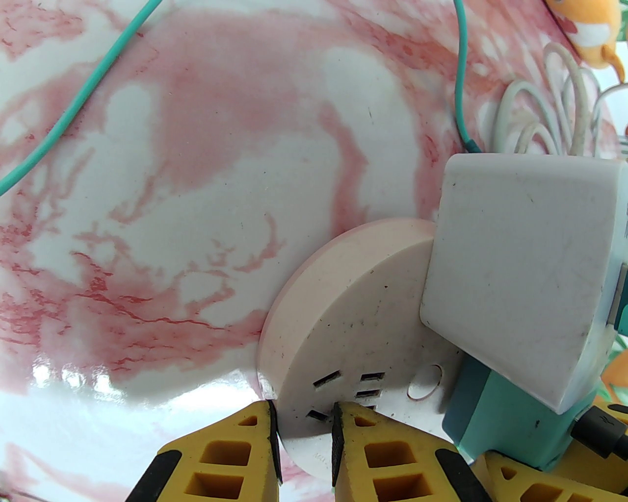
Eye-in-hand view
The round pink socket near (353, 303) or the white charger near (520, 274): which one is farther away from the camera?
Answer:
the round pink socket
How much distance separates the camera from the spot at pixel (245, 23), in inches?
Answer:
3.2 inches
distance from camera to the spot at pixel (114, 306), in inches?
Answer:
3.3 inches
